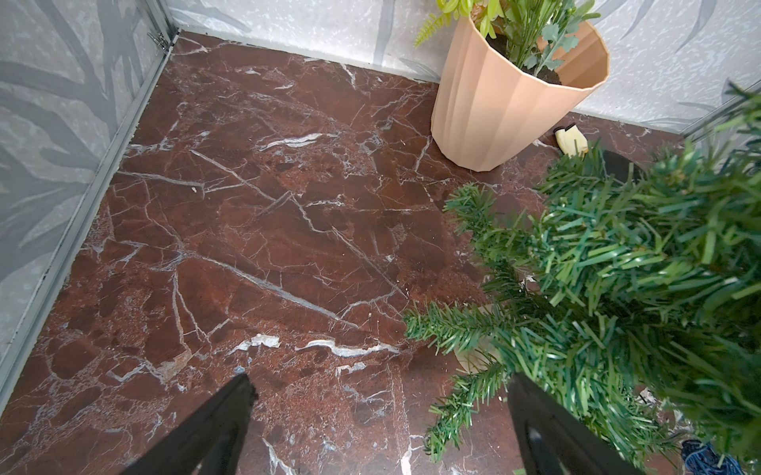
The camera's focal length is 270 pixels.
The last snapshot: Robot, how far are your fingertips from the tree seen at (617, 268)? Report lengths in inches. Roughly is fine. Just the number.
5
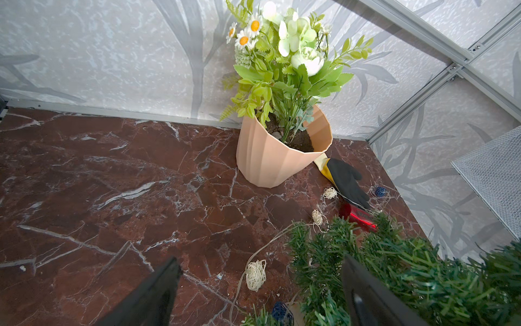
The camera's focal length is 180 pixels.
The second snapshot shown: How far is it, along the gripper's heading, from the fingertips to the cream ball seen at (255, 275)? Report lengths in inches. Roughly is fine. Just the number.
6
